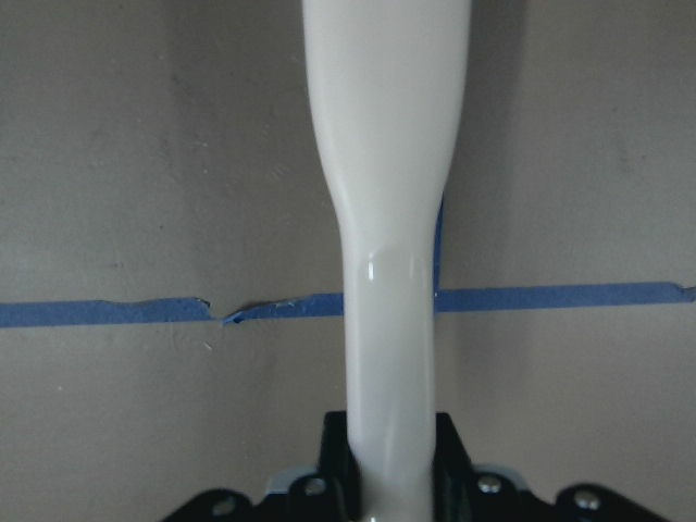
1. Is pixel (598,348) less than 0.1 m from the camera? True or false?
False.
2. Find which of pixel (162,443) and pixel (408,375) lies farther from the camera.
Pixel (162,443).
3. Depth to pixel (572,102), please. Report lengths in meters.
About 0.176 m.
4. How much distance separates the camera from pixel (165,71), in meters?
About 0.162 m.
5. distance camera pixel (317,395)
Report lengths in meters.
About 0.211 m.
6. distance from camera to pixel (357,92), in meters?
About 0.110 m.
